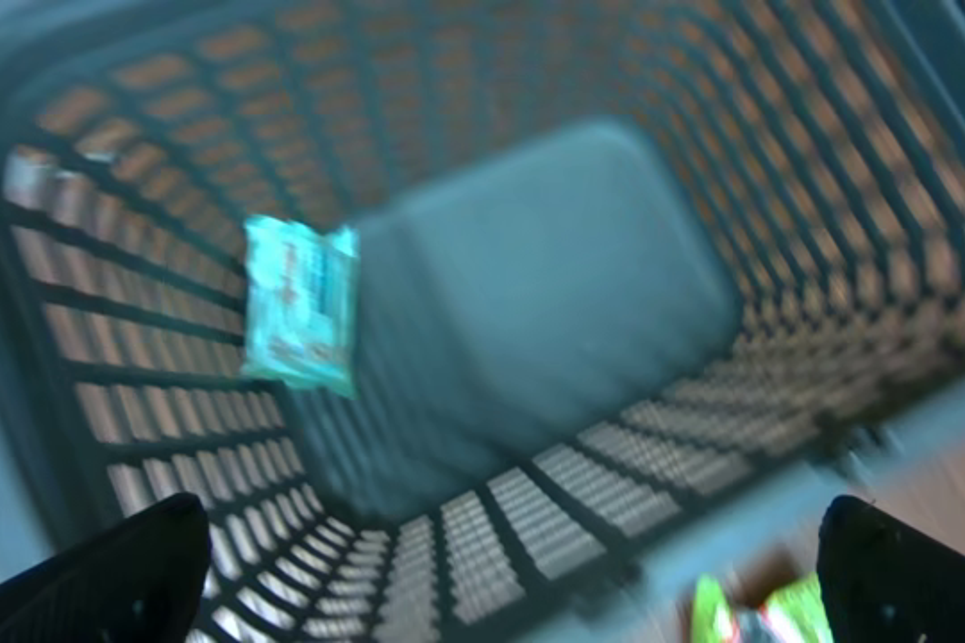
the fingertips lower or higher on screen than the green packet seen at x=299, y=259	lower
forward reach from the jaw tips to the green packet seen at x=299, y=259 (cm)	31.8
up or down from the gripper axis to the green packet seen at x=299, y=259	down
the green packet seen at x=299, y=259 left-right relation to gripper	left
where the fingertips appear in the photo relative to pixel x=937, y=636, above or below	above
